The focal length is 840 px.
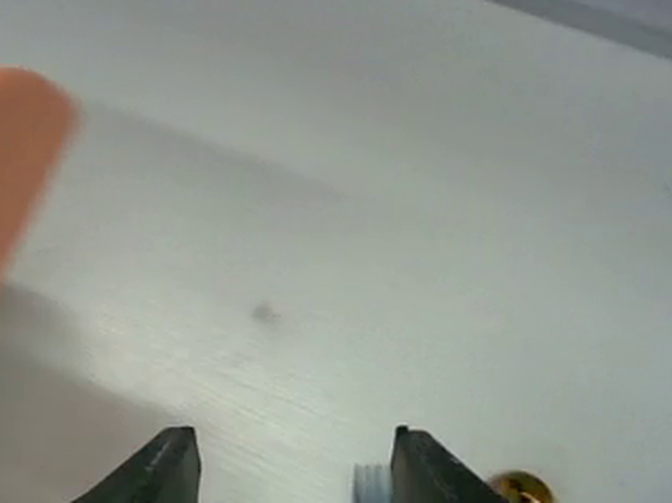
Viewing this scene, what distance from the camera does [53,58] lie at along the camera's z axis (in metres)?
0.542

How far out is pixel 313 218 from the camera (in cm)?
48.7

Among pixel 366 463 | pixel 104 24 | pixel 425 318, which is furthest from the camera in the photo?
pixel 104 24

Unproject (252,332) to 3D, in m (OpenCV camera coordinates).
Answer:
(-0.046, 0.045, 0.453)

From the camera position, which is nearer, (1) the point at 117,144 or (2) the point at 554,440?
(2) the point at 554,440

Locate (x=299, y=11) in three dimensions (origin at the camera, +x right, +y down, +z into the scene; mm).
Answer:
(-25, -156, 561)

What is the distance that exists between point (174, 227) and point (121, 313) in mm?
61

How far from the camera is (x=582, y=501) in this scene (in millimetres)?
412

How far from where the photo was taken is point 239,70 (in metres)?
0.538

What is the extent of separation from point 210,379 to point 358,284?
9.8 centimetres

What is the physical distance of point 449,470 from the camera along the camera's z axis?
116 mm

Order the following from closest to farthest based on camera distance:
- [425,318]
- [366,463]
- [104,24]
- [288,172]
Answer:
[366,463]
[425,318]
[288,172]
[104,24]

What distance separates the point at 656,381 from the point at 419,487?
0.365m

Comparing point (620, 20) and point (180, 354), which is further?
point (620, 20)

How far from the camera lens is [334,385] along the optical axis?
0.439 m

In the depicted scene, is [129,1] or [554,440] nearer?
[554,440]

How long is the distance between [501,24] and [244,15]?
0.549 feet

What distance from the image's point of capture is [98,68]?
0.538m

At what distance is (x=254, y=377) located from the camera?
0.441 metres

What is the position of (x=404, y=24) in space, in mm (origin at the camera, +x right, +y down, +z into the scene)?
(44, -146, 557)

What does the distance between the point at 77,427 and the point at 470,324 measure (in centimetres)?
21.8

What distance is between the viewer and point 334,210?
0.490 m

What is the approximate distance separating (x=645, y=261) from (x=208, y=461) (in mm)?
266
